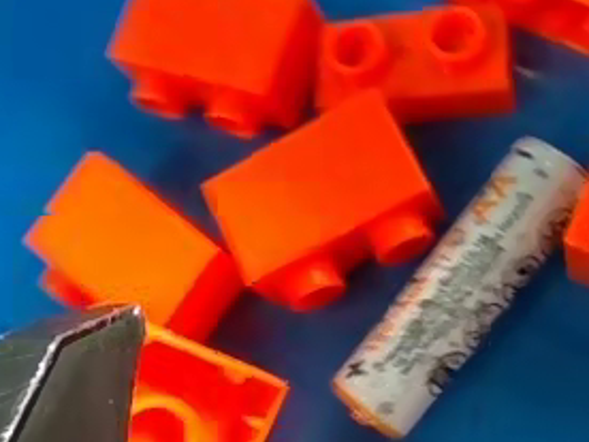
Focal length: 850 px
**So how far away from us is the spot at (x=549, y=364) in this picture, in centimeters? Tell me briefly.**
In camera coordinates, the spot at (x=549, y=364) has a depth of 12.8 centimeters.

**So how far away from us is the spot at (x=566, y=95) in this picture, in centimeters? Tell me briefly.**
From the lens, the spot at (x=566, y=95) is about 13.9 centimeters away.

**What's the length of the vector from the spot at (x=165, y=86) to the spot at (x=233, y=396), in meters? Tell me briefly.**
The spot at (x=165, y=86) and the spot at (x=233, y=396) sit about 0.056 meters from each other.

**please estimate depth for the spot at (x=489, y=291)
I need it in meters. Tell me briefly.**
The depth of the spot at (x=489, y=291) is 0.126 meters.

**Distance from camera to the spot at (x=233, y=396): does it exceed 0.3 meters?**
no

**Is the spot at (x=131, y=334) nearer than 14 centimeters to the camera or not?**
yes

